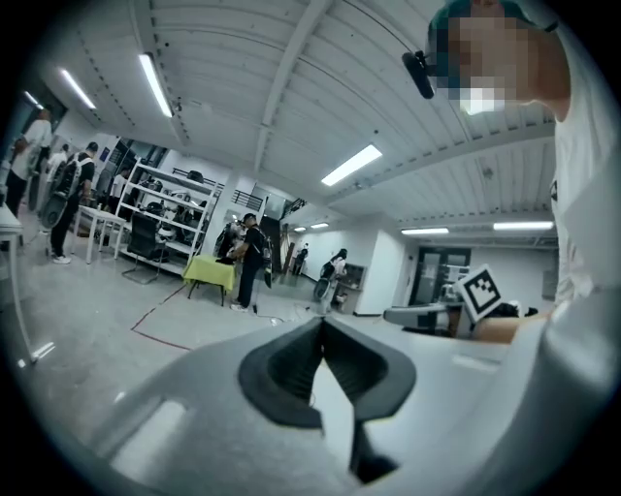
Which sits closer to the camera, the surface at <343, 138> or the surface at <386, 244>, in this frame? Answer: The surface at <343, 138>.
Find out if the yellow-draped table at <210, 271> is farther than 140 centimetres from the camera Answer: Yes.
Please report the distance between the lens and the surface at <248, 182>. In cm, please. Answer: Around 481 centimetres.
Let me know whether the surface at <442, 201> is farther from the camera than 100 centimetres. Answer: Yes.
Work out how far the surface at <343, 138> is from the yellow-draped table at <210, 271>. In cm, please. Answer: Around 299 centimetres.
Tell me the distance between the camera and the surface at <194, 148>. In cm, please. Answer: Around 263 centimetres.
Relative to the camera, is the surface at <364, 318> farther off than the surface at <419, 128>? Answer: Yes.
Distance between the surface at <442, 201> and the surface at <419, 128> please
In cm, please. Answer: Around 217 centimetres.
